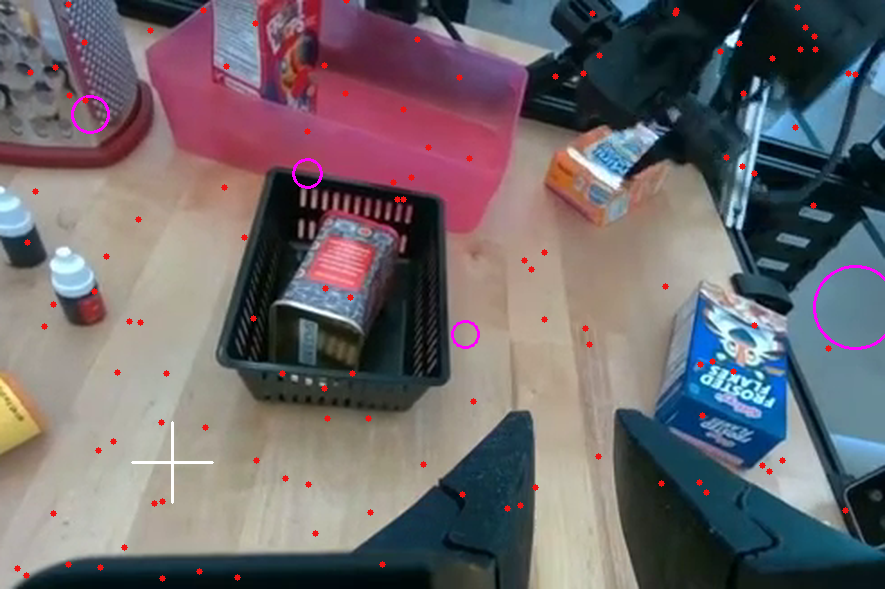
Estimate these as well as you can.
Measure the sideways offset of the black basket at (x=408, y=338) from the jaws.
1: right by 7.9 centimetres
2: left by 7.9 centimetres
2

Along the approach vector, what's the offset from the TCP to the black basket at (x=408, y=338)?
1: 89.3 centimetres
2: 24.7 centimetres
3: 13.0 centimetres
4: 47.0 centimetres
2

